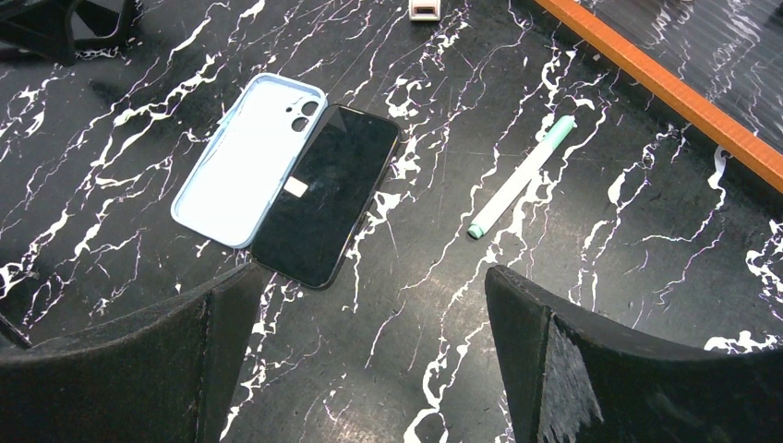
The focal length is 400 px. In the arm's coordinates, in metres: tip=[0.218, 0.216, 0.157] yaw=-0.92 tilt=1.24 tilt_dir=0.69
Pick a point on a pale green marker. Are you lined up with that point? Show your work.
Pale green marker: pixel (510, 191)
Spot straight below the gripper: (404, 322)
Offset right in the image ~ 0.082 m
Offset up in the image ~ 0.093 m
Image right, in the arm's axes = (cos(yaw), sin(yaw)) = (cos(-0.92), sin(-0.92)) = (0.606, -0.796)
Image up, in the arm's axes = (-sin(yaw), cos(yaw)) = (0.796, 0.606)
Move = offset right * image right + offset up * image up = 0.082 * (0.606, -0.796) + 0.093 * (0.796, 0.606) = (0.124, -0.009) m
Target = tip + move = (0.218, 0.216) + (0.124, -0.009) = (0.342, 0.207) m
Length of the move = sqrt(0.124**2 + (-0.009)**2) = 0.124 m
Lined up (within 0.02 m)? 0.124 >= 0.02, so no
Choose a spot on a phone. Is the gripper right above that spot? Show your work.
Phone: pixel (311, 223)
Spot straight below the gripper: (404, 322)
Offset right in the image ~ -0.069 m
Offset up in the image ~ 0.075 m
Image right, in the arm's axes = (cos(yaw), sin(yaw)) = (cos(-0.92), sin(-0.92)) = (0.606, -0.796)
Image up, in the arm's axes = (-sin(yaw), cos(yaw)) = (0.796, 0.606)
Move = offset right * image right + offset up * image up = -0.069 * (0.606, -0.796) + 0.075 * (0.796, 0.606) = (0.018, 0.100) m
Target = tip + move = (0.218, 0.216) + (0.018, 0.100) = (0.236, 0.316) m
Length of the move = sqrt(0.018**2 + 0.100**2) = 0.102 m
Lined up (within 0.02 m)? 0.102 >= 0.02, so no
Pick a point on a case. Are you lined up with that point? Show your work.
Case: pixel (229, 191)
Spot straight below the gripper: (404, 322)
Offset right in the image ~ -0.140 m
Offset up in the image ~ 0.108 m
Image right, in the arm's axes = (cos(yaw), sin(yaw)) = (cos(-0.92), sin(-0.92)) = (0.606, -0.796)
Image up, in the arm's axes = (-sin(yaw), cos(yaw)) = (0.796, 0.606)
Move = offset right * image right + offset up * image up = -0.140 * (0.606, -0.796) + 0.108 * (0.796, 0.606) = (0.001, 0.177) m
Target = tip + move = (0.218, 0.216) + (0.001, 0.177) = (0.219, 0.393) m
Length of the move = sqrt(0.001**2 + 0.177**2) = 0.177 m
Lined up (within 0.02 m)? 0.177 >= 0.02, so no
